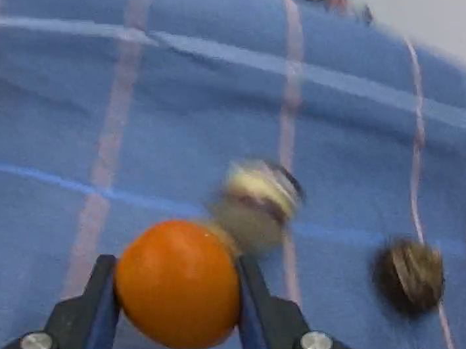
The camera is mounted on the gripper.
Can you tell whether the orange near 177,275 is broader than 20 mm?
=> yes
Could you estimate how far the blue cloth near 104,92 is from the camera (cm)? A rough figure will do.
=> I'd say 22 cm.
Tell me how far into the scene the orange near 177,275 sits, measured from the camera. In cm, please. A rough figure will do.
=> Looks like 10 cm.
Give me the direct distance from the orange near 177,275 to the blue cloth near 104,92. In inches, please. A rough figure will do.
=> They're about 6 in apart.
